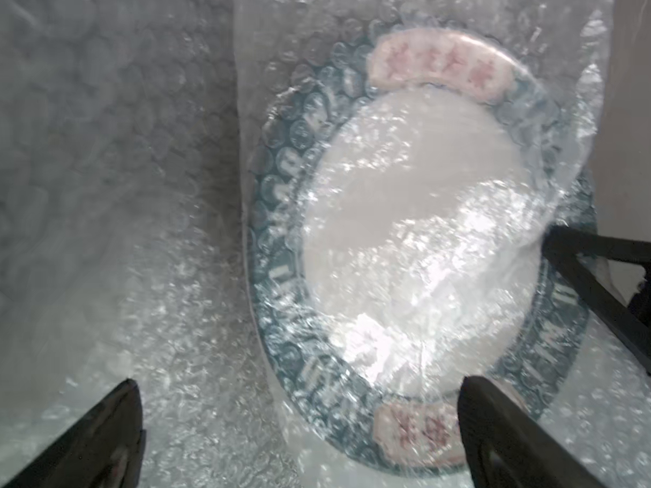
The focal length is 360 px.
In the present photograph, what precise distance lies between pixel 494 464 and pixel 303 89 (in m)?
0.12

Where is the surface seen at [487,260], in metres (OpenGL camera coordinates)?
(0.082, -0.007, -0.190)

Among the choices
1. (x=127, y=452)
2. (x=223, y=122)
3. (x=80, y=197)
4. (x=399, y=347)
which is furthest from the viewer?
(x=399, y=347)

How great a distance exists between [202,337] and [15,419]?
66mm

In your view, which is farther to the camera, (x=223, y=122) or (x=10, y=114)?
(x=223, y=122)

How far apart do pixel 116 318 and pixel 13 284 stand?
3.4 cm

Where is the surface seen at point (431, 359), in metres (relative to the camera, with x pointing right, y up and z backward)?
(0.051, -0.053, -0.187)

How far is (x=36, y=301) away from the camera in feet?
0.37

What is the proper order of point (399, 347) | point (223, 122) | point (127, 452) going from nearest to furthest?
point (127, 452) < point (223, 122) < point (399, 347)

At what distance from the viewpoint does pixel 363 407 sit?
0.17 m

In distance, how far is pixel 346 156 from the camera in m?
0.15

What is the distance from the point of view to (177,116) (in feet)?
0.44

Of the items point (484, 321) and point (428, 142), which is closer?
point (428, 142)

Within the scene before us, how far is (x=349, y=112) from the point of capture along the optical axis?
14.7cm

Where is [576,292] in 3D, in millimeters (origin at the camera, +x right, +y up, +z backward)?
(129, -22, -197)

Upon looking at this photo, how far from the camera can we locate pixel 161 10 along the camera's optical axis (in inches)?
4.82

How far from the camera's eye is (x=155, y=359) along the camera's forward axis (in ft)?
0.48

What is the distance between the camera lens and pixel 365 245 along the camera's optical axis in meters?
0.16

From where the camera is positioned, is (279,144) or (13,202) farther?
(279,144)

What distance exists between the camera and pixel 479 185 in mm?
182

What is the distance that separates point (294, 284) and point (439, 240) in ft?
0.24

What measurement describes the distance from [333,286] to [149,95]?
103mm
